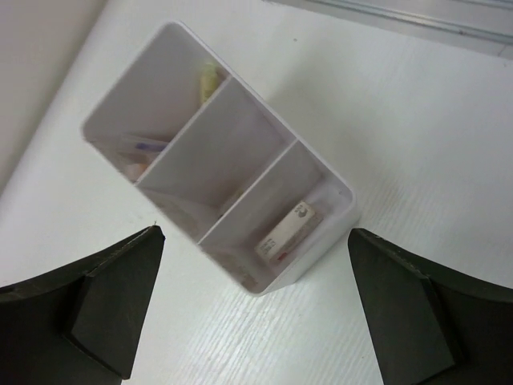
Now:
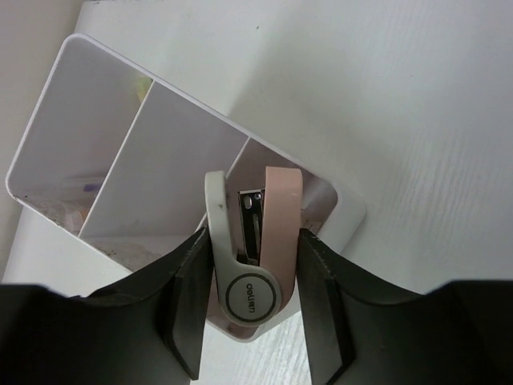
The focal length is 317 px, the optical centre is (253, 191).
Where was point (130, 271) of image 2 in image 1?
[173, 221]
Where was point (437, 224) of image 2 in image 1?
[410, 231]
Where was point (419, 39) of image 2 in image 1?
[425, 87]
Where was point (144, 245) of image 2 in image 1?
[179, 203]
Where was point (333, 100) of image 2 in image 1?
[349, 118]
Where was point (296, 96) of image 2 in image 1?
[318, 107]
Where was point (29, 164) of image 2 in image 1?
[101, 116]
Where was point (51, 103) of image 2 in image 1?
[135, 70]
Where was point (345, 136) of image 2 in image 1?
[353, 149]
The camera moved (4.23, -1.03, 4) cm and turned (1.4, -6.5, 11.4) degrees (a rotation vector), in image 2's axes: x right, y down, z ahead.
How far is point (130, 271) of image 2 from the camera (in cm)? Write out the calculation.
Match in image 1: (173, 221)
Lens distortion: small
Without the rotation = (173, 221) rotated by (-1.4, 6.5, -11.4) degrees = (218, 240)
Parallax in x = 218 - 130 = 88 px
Pixels from centre = 218 - 253 = -35 px
Depth = (focal length * move right - pixels from centre * move ahead) / parallax = (317 * 4.23 - (-35) * 4) / 88 = (1340.91 - (-140)) / 88 = 1480.91 / 88 = 16.8 cm
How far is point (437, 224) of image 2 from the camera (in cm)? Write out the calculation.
Match in image 1: (410, 231)
Lens distortion: small
Without the rotation = (410, 231) rotated by (-1.4, 6.5, -11.4) degrees = (464, 204)
Parallax in x = 464 - 437 = 27 px
Pixels from centre = 464 - 253 = 211 px
Depth = (focal length * move right - pixels from centre * move ahead) / parallax = (317 * 4.23 - 211 * 4) / 27 = (1340.91 - 844) / 27 = 496.91 / 27 = 18.4 cm
